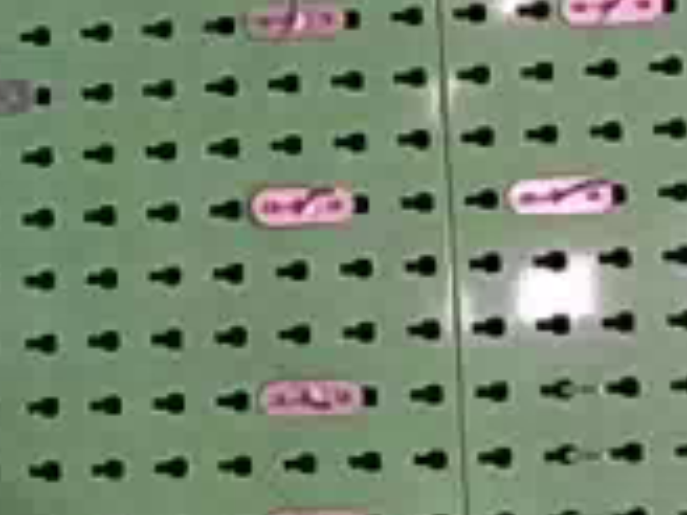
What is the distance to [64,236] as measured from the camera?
69.2cm

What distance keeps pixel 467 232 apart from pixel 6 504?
1.366ft

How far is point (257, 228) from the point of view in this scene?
707mm

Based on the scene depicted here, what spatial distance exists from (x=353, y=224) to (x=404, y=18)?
0.175 metres

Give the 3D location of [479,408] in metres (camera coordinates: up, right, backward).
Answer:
(-0.116, 0.101, -0.710)

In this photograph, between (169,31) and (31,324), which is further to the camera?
(169,31)

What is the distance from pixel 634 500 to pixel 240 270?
13.71 inches

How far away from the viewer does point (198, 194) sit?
2.315ft

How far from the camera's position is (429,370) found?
71.0 cm

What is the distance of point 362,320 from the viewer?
706mm

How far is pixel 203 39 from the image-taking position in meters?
0.718

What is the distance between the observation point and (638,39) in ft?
2.456

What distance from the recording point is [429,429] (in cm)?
70.5

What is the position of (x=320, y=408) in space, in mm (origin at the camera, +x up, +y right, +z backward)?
(-117, -20, -700)

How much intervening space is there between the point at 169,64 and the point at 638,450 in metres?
0.472

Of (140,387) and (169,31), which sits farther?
(169,31)

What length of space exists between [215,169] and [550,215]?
26.2 cm

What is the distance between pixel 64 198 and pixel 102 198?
0.099ft

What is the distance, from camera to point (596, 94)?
0.742m

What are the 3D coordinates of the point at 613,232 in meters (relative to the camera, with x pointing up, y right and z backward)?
(0.019, 0.204, -0.732)
